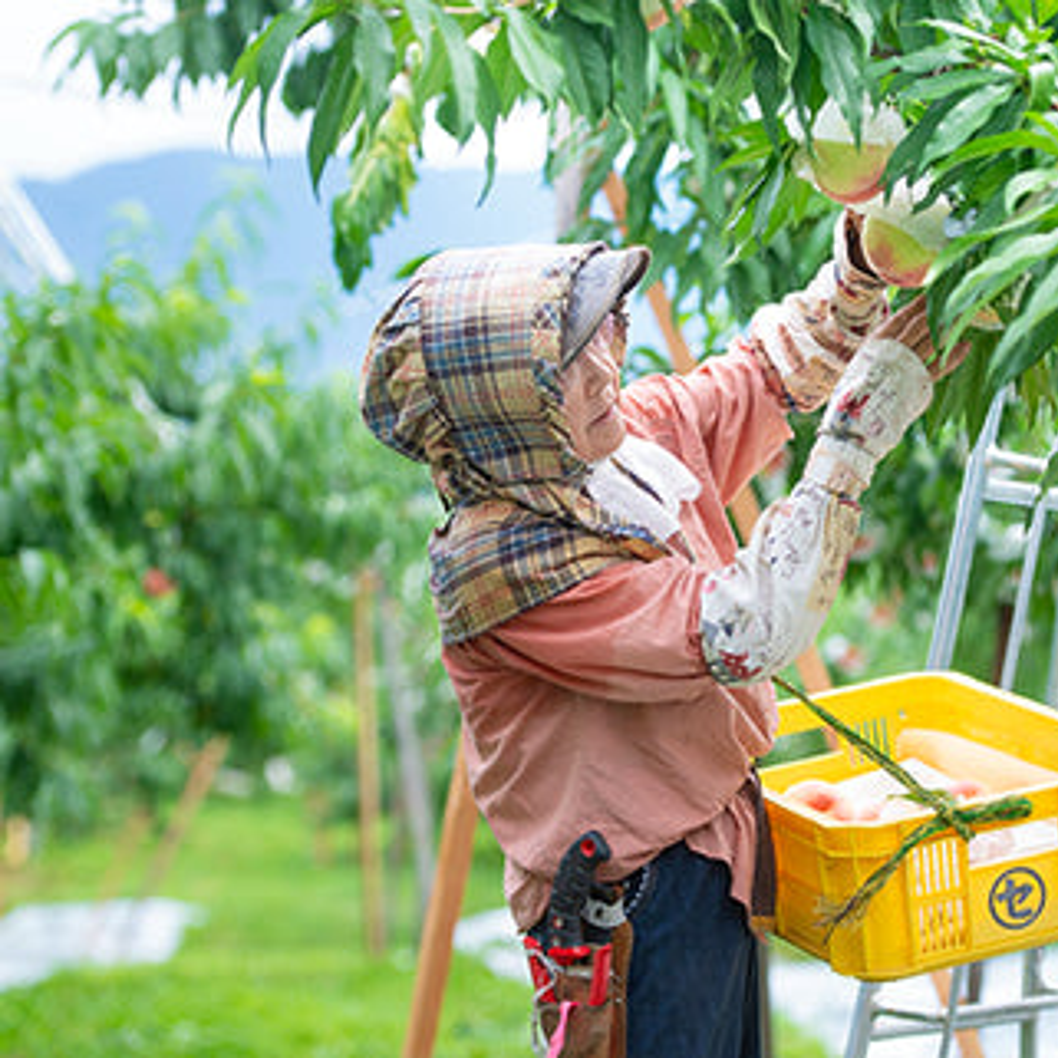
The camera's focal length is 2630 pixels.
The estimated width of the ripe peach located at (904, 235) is 0.08 m.
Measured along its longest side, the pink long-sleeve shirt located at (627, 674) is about 0.66 m.
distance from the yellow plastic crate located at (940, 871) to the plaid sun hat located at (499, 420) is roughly 0.68 m
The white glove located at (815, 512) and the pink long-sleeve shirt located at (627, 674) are 0.26 m apart.
